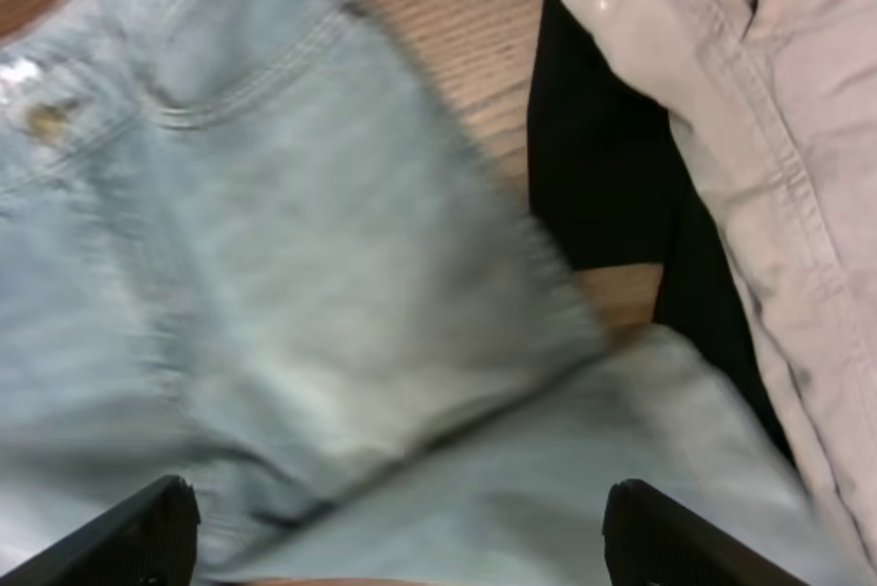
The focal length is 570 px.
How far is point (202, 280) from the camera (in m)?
0.301
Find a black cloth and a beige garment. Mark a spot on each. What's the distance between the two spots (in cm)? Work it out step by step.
Black cloth: pixel (617, 205), depth: about 24.6 cm
Beige garment: pixel (809, 80), depth: about 19.1 cm
Difference in the image plane: about 5.6 cm
Depth difference = 24.6 - 19.1 = 5.5 cm
Straight-line distance = sqrt(difference in the image plane^2 + depth difference^2) = sqrt(5.6^2 + 5.5^2) = 7.8 cm
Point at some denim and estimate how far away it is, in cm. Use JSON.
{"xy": [202, 275], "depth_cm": 30.1}
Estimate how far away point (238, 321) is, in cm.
30.3
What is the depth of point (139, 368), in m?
0.321
